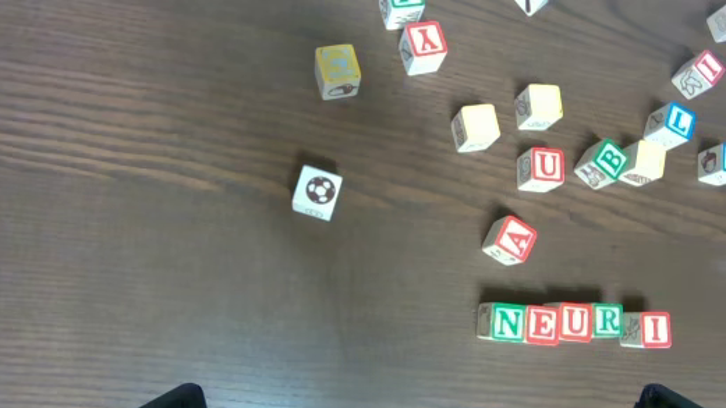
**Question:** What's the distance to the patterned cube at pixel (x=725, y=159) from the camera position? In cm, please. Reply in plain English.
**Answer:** The camera is separated from the patterned cube at pixel (x=725, y=159) by 43.8 centimeters.

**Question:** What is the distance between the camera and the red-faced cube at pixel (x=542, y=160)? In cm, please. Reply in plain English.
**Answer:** The scene depth at the red-faced cube at pixel (x=542, y=160) is 38.7 centimeters.

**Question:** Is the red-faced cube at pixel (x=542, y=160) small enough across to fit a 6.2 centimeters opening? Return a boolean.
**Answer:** True

